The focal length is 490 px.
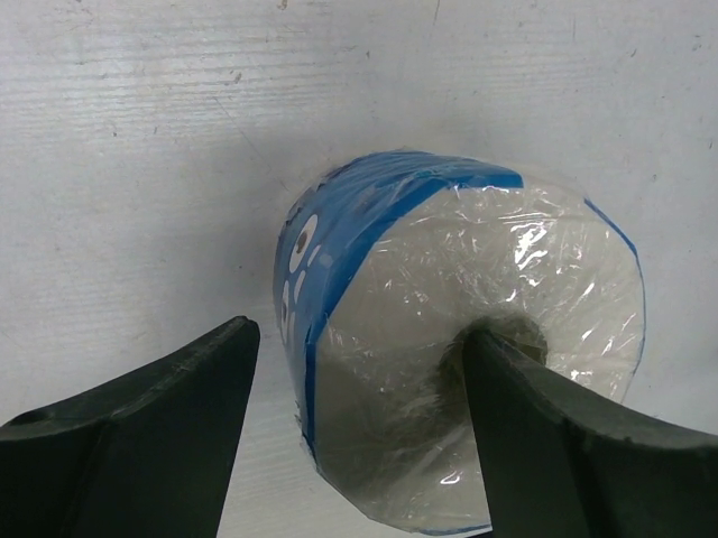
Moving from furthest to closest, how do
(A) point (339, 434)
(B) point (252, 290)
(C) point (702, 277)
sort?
1. (C) point (702, 277)
2. (B) point (252, 290)
3. (A) point (339, 434)

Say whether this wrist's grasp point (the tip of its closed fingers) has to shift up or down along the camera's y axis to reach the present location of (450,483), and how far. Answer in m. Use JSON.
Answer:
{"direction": "down", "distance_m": 0.044}

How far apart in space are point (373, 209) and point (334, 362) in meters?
0.04

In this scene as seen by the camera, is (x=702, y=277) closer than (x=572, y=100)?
No

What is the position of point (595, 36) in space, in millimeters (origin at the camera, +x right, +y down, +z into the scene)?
(111, -110, 224)

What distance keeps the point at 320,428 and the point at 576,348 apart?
3.02 inches

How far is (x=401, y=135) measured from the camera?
0.22 m

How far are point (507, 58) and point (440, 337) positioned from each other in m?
0.15

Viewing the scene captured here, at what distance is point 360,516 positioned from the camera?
26.5 centimetres

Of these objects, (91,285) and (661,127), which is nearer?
(91,285)

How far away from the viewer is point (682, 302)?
27.8 cm

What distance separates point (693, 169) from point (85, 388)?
1.056ft

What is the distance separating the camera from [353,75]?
0.671ft

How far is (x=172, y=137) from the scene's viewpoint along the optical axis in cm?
19.5

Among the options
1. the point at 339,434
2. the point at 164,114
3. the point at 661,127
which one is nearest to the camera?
the point at 339,434

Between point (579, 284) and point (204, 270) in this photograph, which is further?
point (204, 270)

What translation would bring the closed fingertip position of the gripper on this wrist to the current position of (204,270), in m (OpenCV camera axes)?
(-0.066, -0.018, 0.062)

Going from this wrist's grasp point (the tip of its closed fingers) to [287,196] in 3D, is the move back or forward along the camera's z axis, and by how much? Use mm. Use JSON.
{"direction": "forward", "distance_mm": 62}

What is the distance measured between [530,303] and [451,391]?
0.03 metres

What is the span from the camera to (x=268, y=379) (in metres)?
0.23

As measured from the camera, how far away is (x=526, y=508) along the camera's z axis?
84 mm

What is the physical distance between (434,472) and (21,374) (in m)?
0.18

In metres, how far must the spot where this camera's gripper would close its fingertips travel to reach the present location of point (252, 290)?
0.08

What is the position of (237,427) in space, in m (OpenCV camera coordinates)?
(-0.033, 0.043, 0.131)

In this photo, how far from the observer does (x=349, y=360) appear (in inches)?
4.77

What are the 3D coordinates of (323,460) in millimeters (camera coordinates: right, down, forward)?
(-9, 52, 130)

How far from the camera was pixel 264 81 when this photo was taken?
19.7 cm
